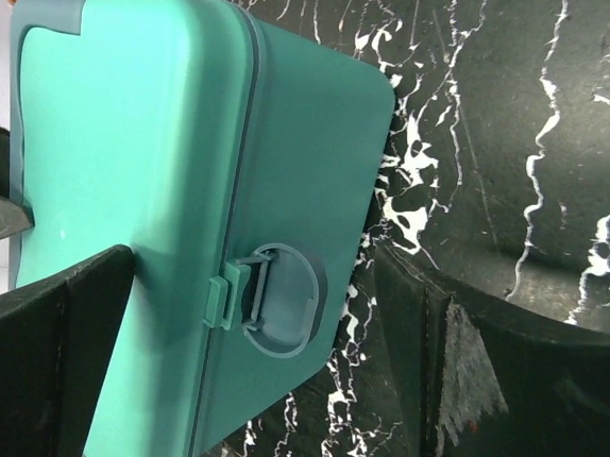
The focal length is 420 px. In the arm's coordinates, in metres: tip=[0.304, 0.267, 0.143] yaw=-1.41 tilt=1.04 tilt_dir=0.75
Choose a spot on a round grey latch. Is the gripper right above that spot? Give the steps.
Round grey latch: pixel (286, 310)
Spot straight below the gripper: (286, 246)
Offset right in the picture ≈ -0.003 m
Offset up in the picture ≈ -0.028 m
Picture right, in the arm's axes = (cos(yaw), sin(yaw)) = (cos(-1.41), sin(-1.41)) = (0.160, -0.987)
Picture up, in the arm's axes = (-sin(yaw), cos(yaw)) = (0.987, 0.160)
Move = offset right * picture right + offset up * picture up = -0.003 * (0.160, -0.987) + (-0.028) * (0.987, 0.160) = (-0.028, -0.002) m
New position = tip + move = (0.304, 0.267) + (-0.028, -0.002) = (0.276, 0.265) m
Length of the move = sqrt((-0.028)^2 + (-0.002)^2) = 0.028 m
Lined up (within 0.02 m)? 0.028 >= 0.02, so no
